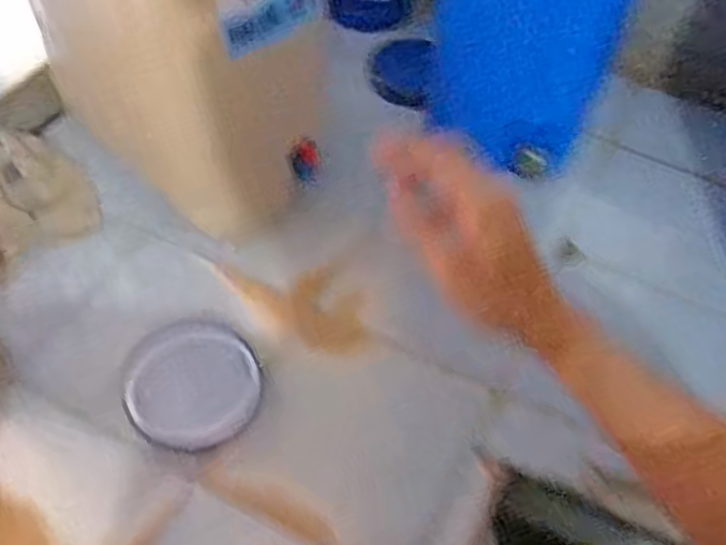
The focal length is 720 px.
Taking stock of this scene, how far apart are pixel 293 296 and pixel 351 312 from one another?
60mm

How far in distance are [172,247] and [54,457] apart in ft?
0.763

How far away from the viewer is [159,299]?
70.8 cm

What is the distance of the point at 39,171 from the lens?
765 millimetres

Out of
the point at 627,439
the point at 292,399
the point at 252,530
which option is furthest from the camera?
the point at 292,399

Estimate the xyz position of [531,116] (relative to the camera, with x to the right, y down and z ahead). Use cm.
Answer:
(18.8, -17.4, 79.9)

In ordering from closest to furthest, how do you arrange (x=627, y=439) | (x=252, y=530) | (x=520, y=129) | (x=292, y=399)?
(x=627, y=439)
(x=252, y=530)
(x=292, y=399)
(x=520, y=129)

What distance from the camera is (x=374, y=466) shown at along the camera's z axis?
2.088 ft

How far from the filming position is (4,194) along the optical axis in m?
0.756

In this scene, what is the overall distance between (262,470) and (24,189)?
0.395 metres

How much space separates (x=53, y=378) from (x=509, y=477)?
0.416 meters

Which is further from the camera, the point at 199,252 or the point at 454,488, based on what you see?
the point at 199,252

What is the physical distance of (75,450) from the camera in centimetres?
62.1

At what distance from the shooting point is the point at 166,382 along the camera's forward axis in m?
0.642

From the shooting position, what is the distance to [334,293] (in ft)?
2.395

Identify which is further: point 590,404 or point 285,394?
point 285,394

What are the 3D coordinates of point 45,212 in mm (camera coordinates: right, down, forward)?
(-331, -62, 762)

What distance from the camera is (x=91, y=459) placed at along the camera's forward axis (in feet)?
2.024

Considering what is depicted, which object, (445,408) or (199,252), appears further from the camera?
(199,252)

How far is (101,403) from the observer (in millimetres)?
647

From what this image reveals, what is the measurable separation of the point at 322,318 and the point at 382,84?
0.351 metres

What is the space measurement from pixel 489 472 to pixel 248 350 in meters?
0.241

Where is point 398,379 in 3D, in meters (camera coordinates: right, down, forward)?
(0.033, 0.099, 0.668)
